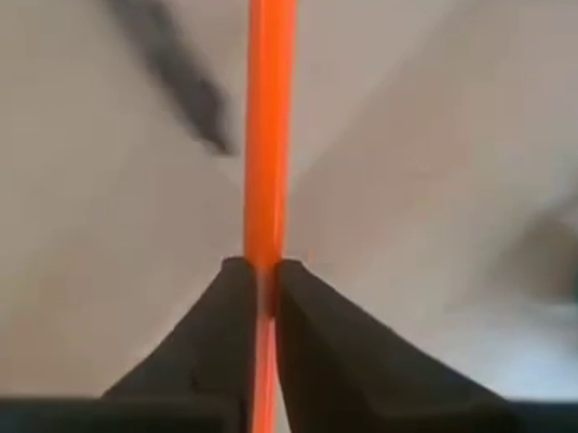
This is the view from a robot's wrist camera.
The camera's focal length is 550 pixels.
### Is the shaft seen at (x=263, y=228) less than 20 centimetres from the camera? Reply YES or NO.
YES.

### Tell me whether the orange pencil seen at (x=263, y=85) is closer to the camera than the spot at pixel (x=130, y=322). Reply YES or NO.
YES.

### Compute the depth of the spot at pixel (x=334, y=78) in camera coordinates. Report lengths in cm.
19.1 centimetres.

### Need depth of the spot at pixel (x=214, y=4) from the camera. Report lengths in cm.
16.8 centimetres.

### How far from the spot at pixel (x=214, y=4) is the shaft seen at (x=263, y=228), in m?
0.093 metres.

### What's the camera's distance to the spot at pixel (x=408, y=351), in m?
0.073 metres.

